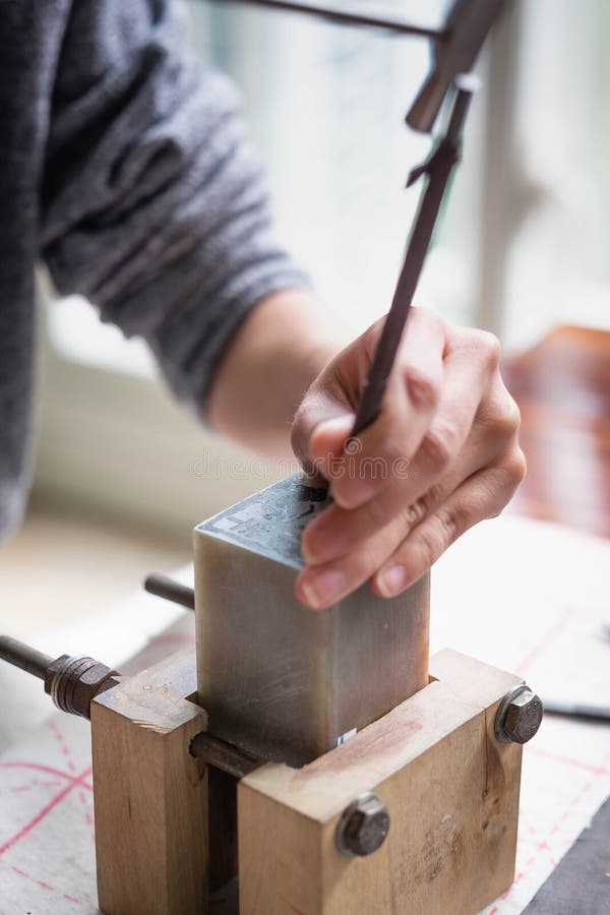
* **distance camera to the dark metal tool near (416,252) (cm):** 51.1
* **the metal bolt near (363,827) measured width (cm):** 1.4
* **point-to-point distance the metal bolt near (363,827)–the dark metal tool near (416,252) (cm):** 17.1
